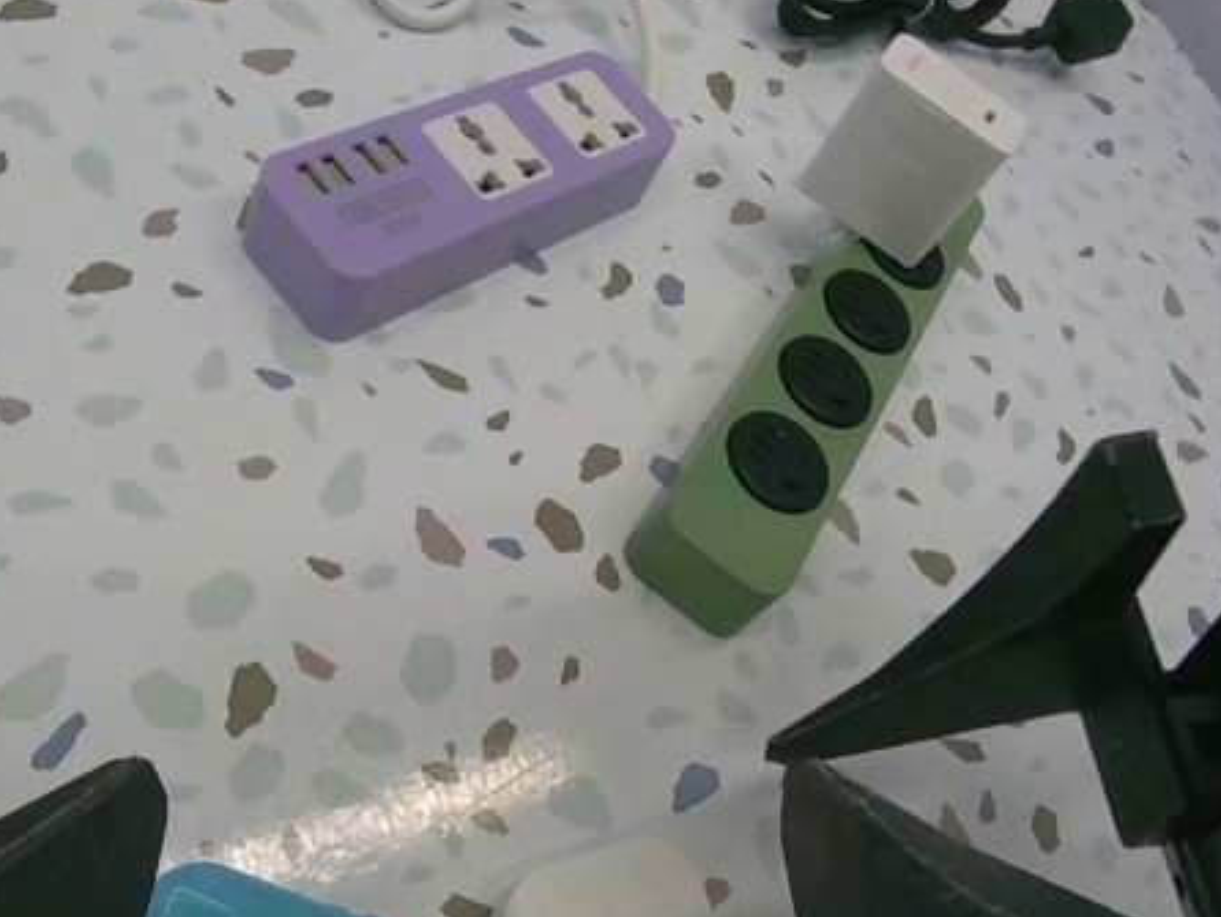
The arm must reach the purple power strip seen at (379, 214), starting from the white plug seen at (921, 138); which direction across the image is that, left or right?
left
Would a robot be mistaken if it reported that the purple power strip seen at (379, 214) appears left of the white plug in the camera image?
no
